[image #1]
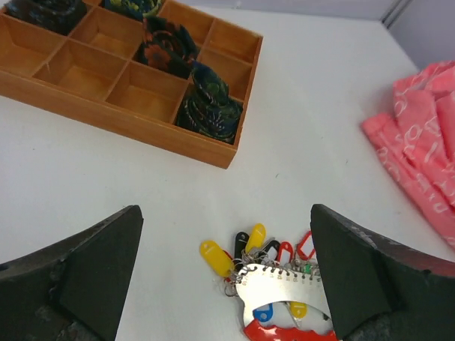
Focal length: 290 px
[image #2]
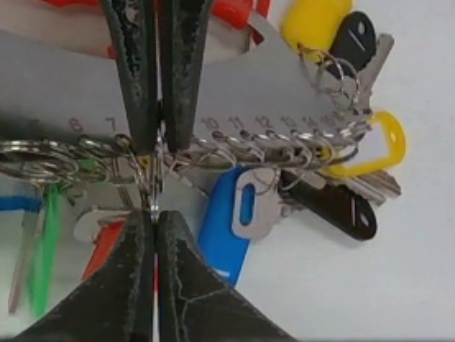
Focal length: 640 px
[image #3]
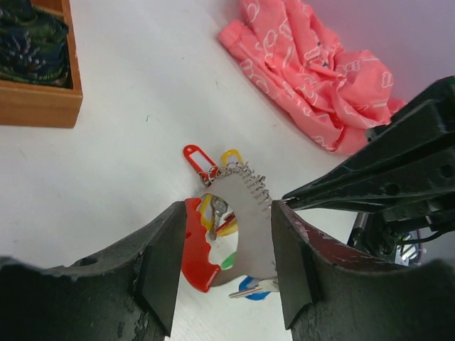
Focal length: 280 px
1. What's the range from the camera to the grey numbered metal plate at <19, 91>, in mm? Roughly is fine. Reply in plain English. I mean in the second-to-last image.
145 mm or so.
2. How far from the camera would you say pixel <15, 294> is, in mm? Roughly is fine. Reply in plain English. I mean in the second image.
Approximately 188 mm.
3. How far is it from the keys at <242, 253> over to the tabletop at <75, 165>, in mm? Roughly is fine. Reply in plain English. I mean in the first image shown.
It's about 226 mm.
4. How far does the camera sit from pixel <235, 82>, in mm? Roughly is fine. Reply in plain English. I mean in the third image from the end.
I'd estimate 476 mm.
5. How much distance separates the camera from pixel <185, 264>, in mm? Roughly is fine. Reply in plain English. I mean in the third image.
That's 195 mm.
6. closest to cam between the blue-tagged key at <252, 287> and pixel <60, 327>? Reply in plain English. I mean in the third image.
Pixel <60, 327>.
